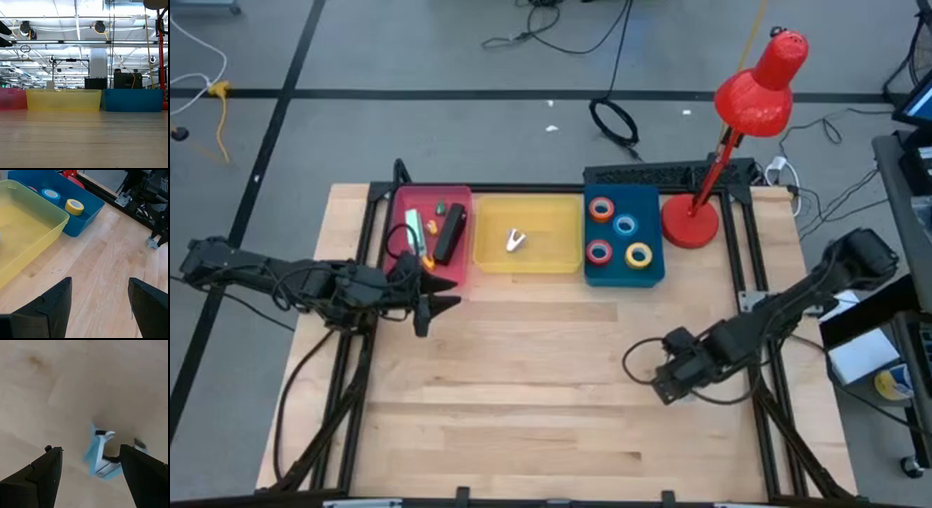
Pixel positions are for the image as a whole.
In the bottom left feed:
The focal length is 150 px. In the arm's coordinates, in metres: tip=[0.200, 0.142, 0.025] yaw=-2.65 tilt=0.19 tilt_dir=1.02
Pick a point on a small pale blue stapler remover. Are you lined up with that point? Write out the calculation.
Small pale blue stapler remover: pixel (101, 456)
Where the gripper would land: (93, 432)
Gap right in the picture: about 0.009 m
Gap up in the picture: about -0.019 m
Picture right, in the arm's axes = (cos(yaw), sin(yaw)) = (cos(-2.65), sin(-2.65)) = (-0.882, -0.472)
Picture up, in the arm's axes = (-sin(yaw), cos(yaw)) = (0.472, -0.882)
Move = gap right * picture right + gap up * picture up = 0.009 * (-0.882, -0.472) + (-0.019) * (0.472, -0.882) = (-0.017, 0.013) m
Goal = tip + move = (0.200, 0.142) + (-0.017, 0.013) = (0.183, 0.155) m
Distance to move = sqrt((-0.017)^2 + 0.013^2) = 0.021 m
Lined up (within 0.02 m)? 0.021 >= 0.02, so no
